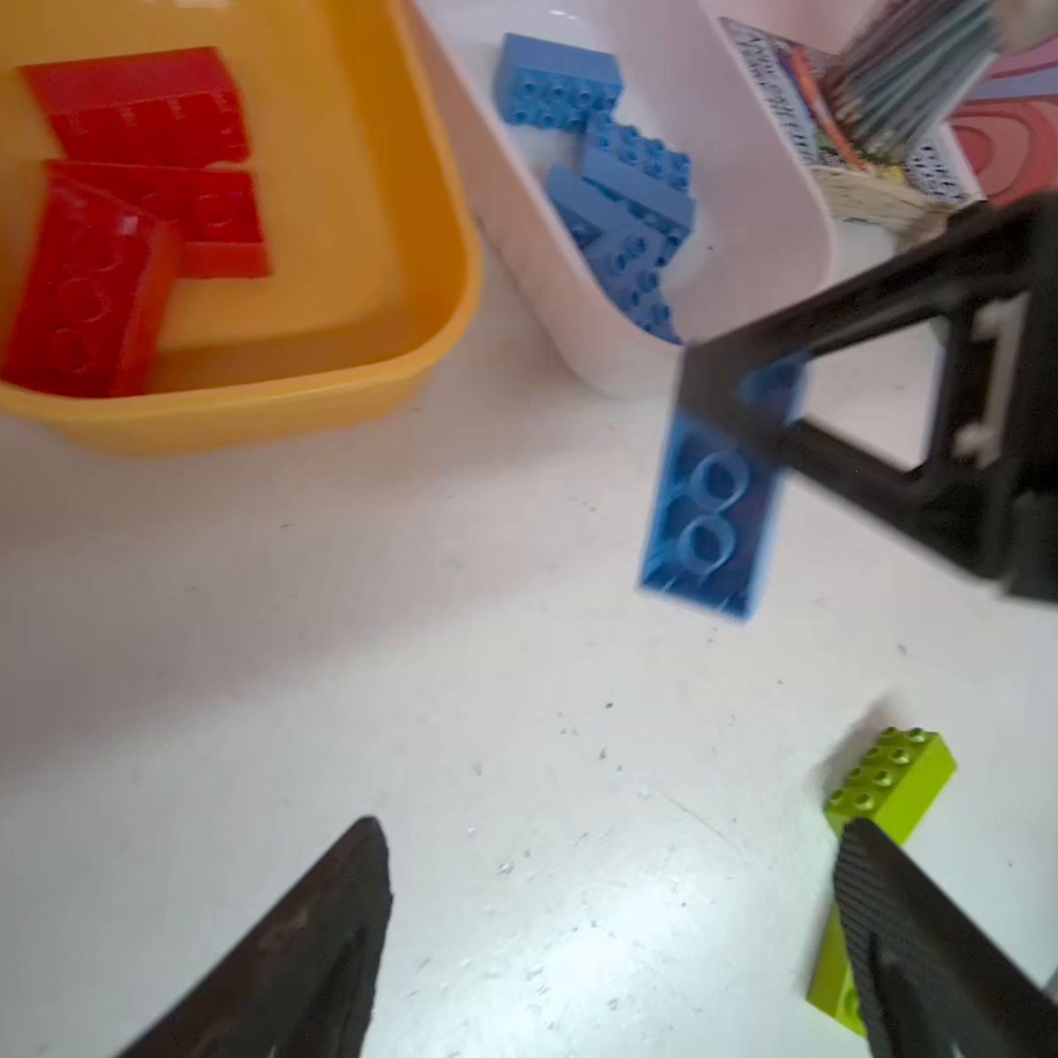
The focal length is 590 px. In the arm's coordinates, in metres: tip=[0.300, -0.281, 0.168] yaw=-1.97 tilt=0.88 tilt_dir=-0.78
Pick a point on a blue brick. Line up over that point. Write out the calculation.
Blue brick: at (716, 513)
Spot straight below the gripper: (439, 793)
Error right in the image: about 0.043 m
Error up in the image: about 0.069 m
Image right, in the arm's axes = (cos(yaw), sin(yaw)) = (cos(-1.97), sin(-1.97)) = (-0.389, -0.921)
Image up, in the arm's axes = (-sin(yaw), cos(yaw)) = (0.921, -0.389)
Move = error right * image right + error up * image up = 0.043 * (-0.389, -0.921) + 0.069 * (0.921, -0.389) = (0.047, -0.066) m
New position = tip + move = (0.300, -0.281) + (0.047, -0.066) = (0.347, -0.347) m
Length of the move = sqrt(0.047^2 + (-0.066)^2) = 0.081 m
Lined up before the move (within 0.02 m)? 0.081 >= 0.02, so no
